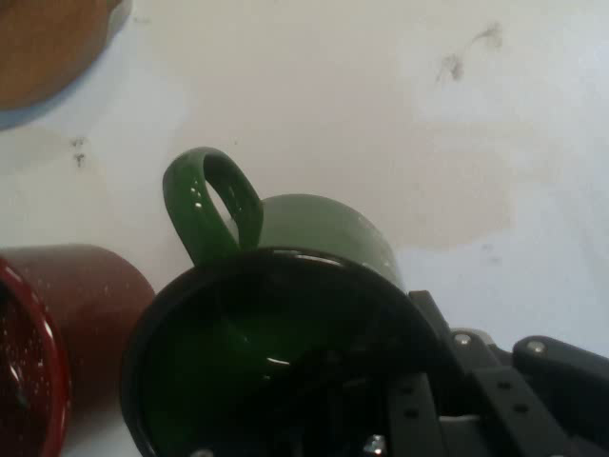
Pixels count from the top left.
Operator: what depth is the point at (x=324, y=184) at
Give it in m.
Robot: 0.256 m.
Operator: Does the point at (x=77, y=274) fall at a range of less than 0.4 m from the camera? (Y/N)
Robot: Y.
